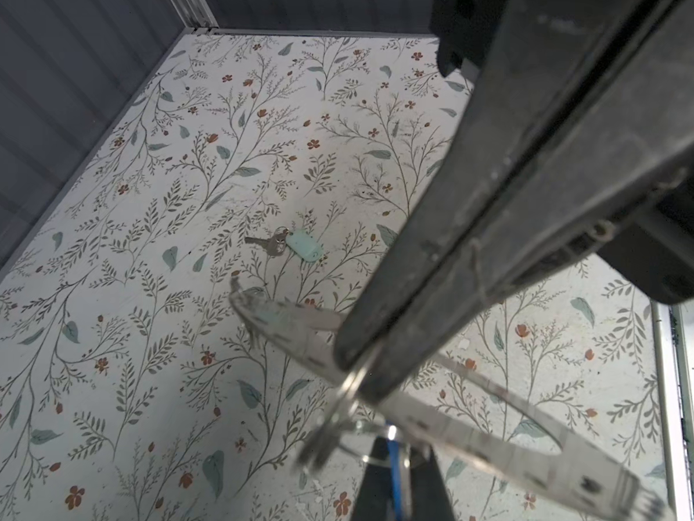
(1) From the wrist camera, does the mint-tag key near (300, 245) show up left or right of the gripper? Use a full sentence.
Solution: Relative to the end effector, the mint-tag key near (300, 245) falls on the left.
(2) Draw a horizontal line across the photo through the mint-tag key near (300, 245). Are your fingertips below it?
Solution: Yes.
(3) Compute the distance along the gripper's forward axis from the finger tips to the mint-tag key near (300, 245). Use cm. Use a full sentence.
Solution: Along the tool axis, the mint-tag key near (300, 245) sits beyond the tool tip by 31.9 cm.
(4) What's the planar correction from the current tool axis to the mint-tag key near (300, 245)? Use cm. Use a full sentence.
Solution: The alignment correction needed for the mint-tag key near (300, 245) in the gripper's frame is 10.3 cm left and 11.6 cm down.
